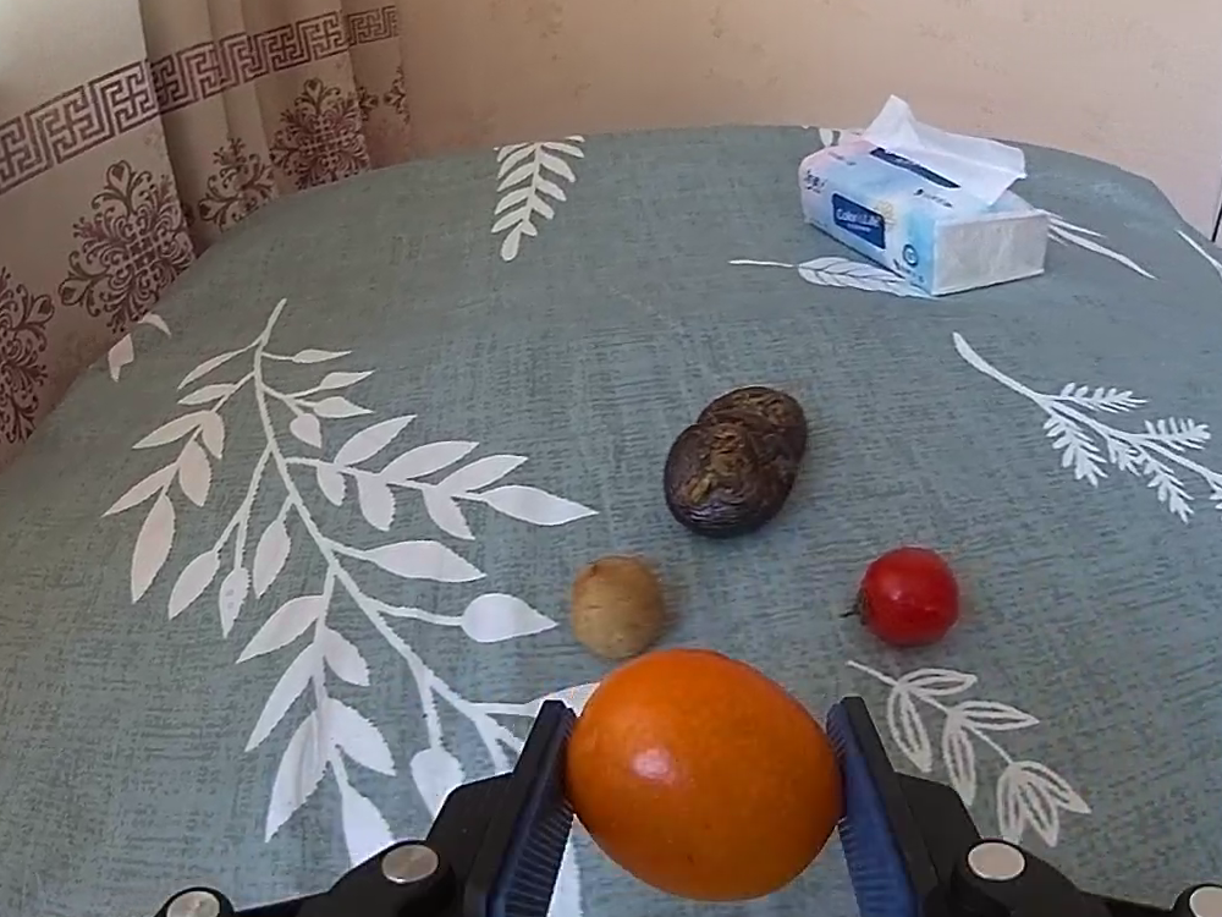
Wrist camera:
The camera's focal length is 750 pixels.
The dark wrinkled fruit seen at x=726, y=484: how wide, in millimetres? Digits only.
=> 39
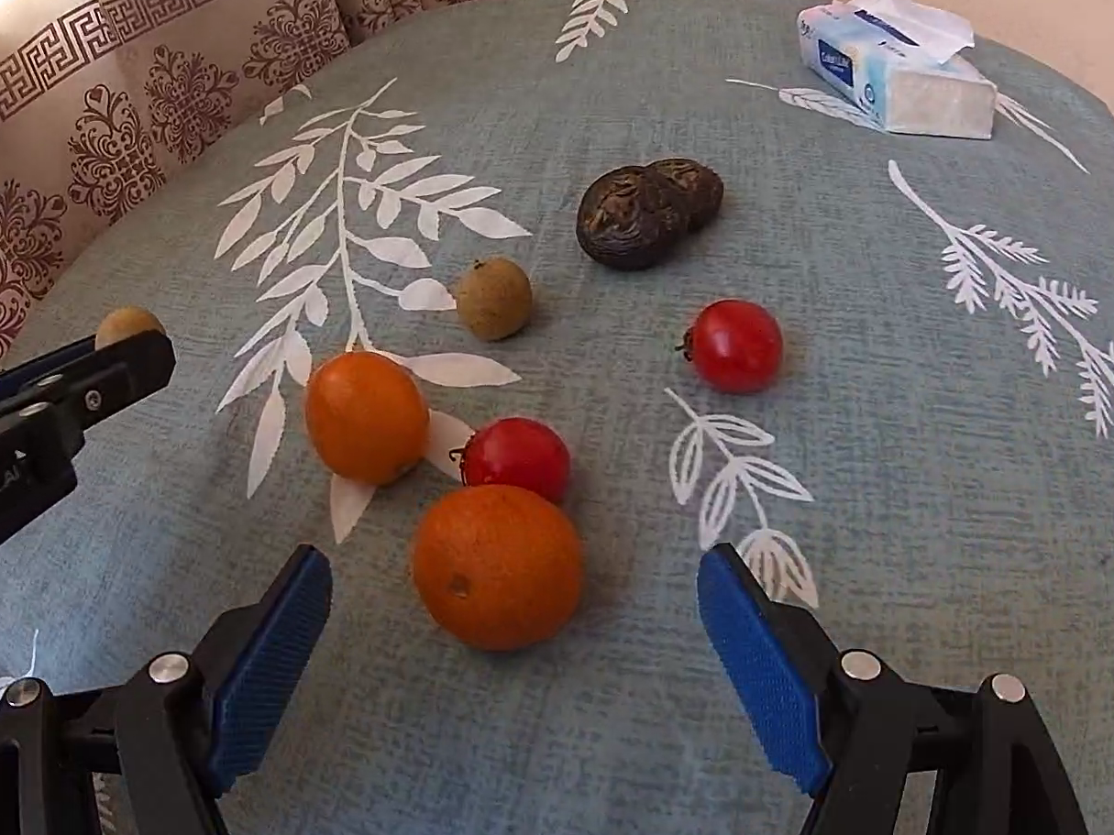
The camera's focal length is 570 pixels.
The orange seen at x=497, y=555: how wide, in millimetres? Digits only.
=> 38
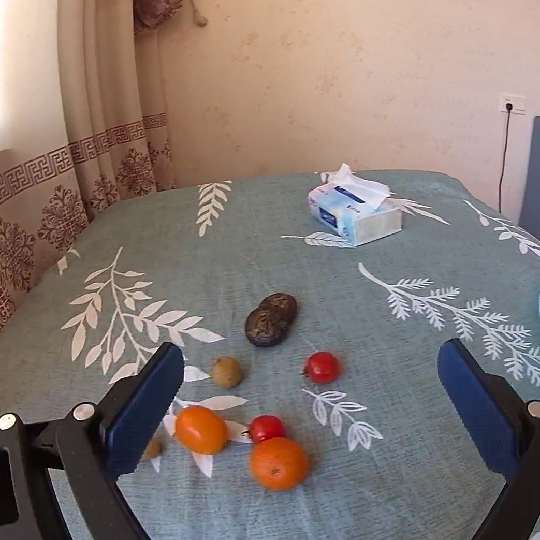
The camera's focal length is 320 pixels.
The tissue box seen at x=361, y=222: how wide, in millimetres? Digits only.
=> 67
